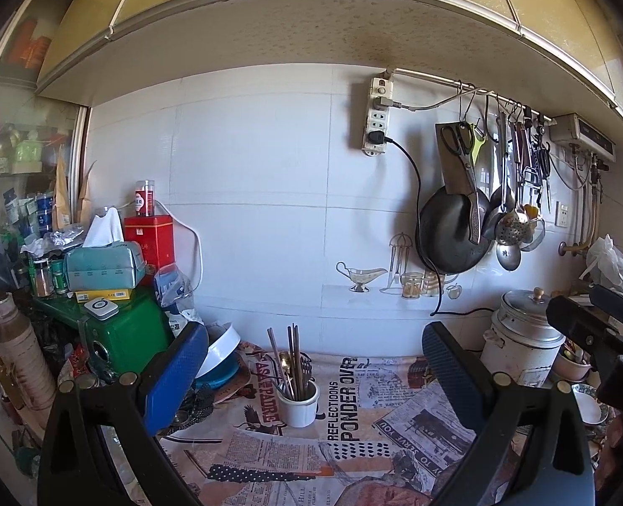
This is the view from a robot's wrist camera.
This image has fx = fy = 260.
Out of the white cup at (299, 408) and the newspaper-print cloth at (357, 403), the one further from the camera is the newspaper-print cloth.
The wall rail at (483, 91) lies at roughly 446 millimetres from the camera.
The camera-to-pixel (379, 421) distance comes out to 501 millimetres.
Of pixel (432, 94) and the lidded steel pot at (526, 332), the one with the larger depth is pixel (432, 94).
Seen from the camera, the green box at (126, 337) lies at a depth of 428 millimetres.
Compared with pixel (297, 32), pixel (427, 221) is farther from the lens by 163 millimetres.
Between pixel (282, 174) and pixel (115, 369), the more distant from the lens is pixel (282, 174).
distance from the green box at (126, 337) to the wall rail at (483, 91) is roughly 1019 millimetres
